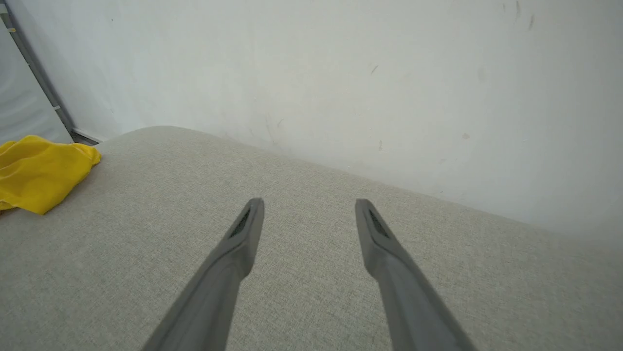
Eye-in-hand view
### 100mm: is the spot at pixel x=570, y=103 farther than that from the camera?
yes

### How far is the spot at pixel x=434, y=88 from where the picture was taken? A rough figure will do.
343mm

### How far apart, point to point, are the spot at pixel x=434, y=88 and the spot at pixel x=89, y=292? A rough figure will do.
453mm

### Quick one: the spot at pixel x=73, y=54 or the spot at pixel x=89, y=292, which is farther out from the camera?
the spot at pixel x=73, y=54

